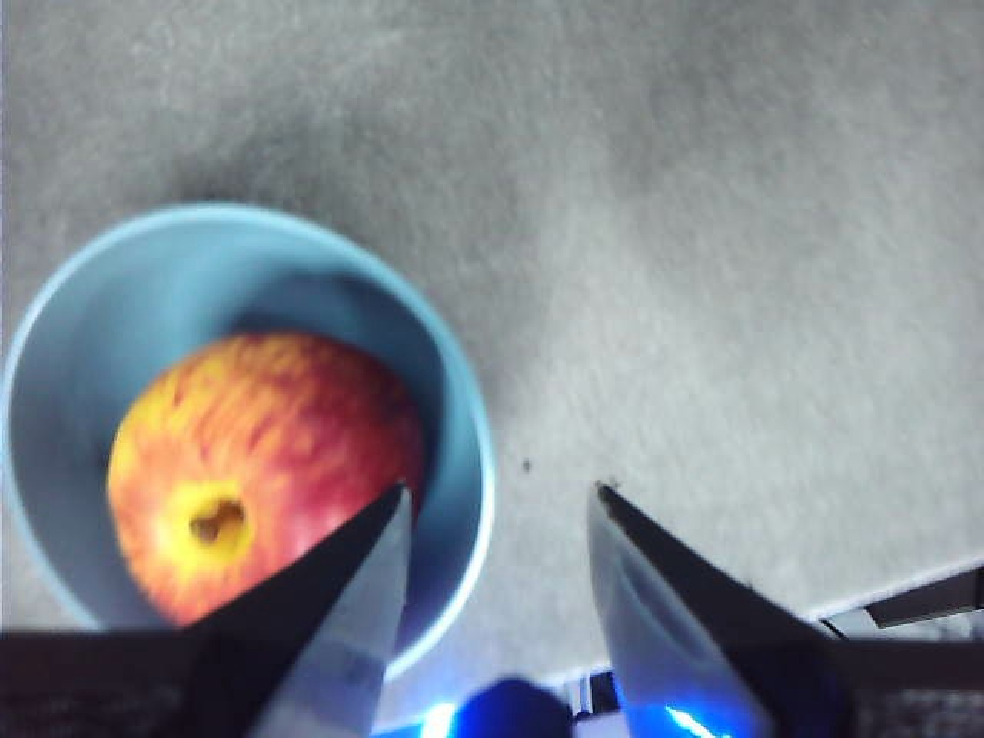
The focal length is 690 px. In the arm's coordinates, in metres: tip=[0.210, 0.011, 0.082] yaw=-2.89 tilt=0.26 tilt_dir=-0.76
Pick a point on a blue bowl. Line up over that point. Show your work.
Blue bowl: at (93, 308)
Going straight down, the gripper lands at: (537, 416)
Error right in the image: about -0.105 m
Error up in the image: about 0.033 m
Image right, in the arm's axes = (cos(yaw), sin(yaw)) = (cos(-2.89), sin(-2.89)) = (-0.969, -0.249)
Image up, in the arm's axes = (-sin(yaw), cos(yaw)) = (0.249, -0.969)
Move = error right * image right + error up * image up = -0.105 * (-0.969, -0.249) + 0.033 * (0.249, -0.969) = (0.110, -0.006) m
New position = tip + move = (0.210, 0.011) + (0.110, -0.006) = (0.320, 0.005) m
Length of the move = sqrt(0.110^2 + (-0.006)^2) = 0.110 m
Already lined up (within 0.02 m)? 0.110 >= 0.02, so no
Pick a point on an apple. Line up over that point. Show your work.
Apple: at (260, 460)
Going straight down, the gripper lands at: (537, 416)
Error right in the image: about -0.054 m
Error up in the image: about 0.004 m
Image right, in the arm's axes = (cos(yaw), sin(yaw)) = (cos(-2.89), sin(-2.89)) = (-0.969, -0.249)
Image up, in the arm's axes = (-sin(yaw), cos(yaw)) = (0.249, -0.969)
Move = error right * image right + error up * image up = -0.054 * (-0.969, -0.249) + 0.004 * (0.249, -0.969) = (0.053, 0.010) m
New position = tip + move = (0.210, 0.011) + (0.053, 0.010) = (0.263, 0.021) m
Length of the move = sqrt(0.053^2 + 0.010^2) = 0.054 m
Already lined up (within 0.02 m)? 0.054 >= 0.02, so no
